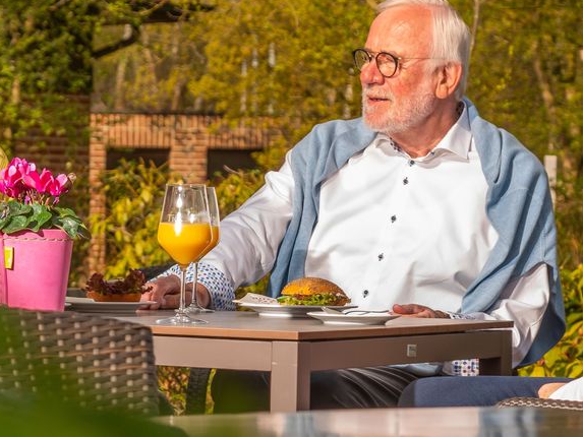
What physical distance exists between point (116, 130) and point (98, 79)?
380 inches

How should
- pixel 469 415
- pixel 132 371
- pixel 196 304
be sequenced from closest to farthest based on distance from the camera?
pixel 132 371
pixel 469 415
pixel 196 304

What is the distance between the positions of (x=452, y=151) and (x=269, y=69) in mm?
16830

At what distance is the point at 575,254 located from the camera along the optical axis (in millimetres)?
10533

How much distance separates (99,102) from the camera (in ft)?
101

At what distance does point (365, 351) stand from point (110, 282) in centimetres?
86

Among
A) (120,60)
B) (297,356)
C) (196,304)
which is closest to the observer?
(297,356)

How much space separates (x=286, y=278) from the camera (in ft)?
16.6

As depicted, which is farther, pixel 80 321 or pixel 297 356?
pixel 297 356

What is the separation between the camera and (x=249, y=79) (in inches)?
856

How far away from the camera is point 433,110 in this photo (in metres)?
5.16

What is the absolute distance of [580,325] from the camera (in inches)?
261

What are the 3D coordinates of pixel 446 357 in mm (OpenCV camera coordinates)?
(369, 331, 4008)

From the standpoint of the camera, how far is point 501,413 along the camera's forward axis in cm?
244

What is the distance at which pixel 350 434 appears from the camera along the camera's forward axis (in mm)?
2002

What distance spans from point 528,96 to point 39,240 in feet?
65.0

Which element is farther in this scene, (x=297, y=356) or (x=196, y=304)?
(x=196, y=304)

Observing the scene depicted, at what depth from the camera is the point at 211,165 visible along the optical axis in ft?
90.5

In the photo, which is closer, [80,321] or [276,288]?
[80,321]

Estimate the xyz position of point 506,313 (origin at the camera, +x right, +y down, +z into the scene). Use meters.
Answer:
(0.61, 0.27, 4.75)

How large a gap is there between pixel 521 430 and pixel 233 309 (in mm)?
2624

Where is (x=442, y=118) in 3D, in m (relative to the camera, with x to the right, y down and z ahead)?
(0.46, -0.31, 5.20)

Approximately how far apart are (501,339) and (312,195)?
1.02 m
